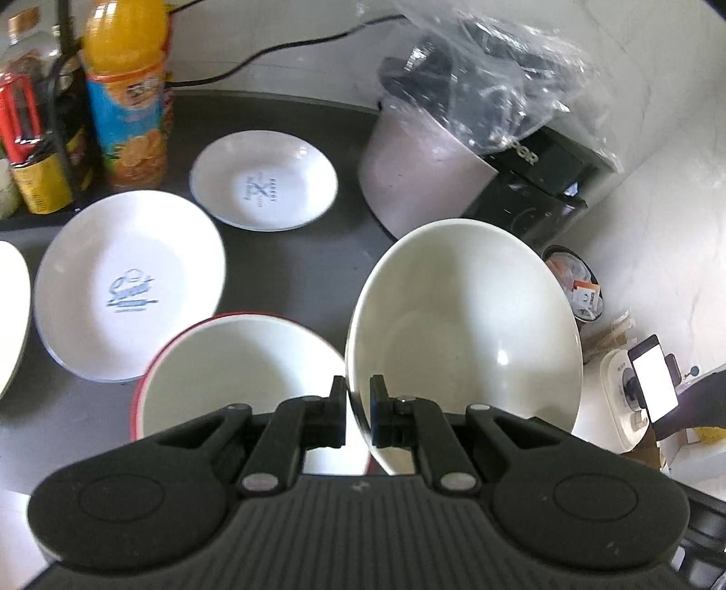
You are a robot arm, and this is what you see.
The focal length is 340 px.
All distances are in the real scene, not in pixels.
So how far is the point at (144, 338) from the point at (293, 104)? About 0.377m.
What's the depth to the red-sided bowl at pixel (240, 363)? About 0.250m.
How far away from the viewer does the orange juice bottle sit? About 0.211m.
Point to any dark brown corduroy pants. I can't spot any dark brown corduroy pants.
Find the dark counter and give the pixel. (281, 254)
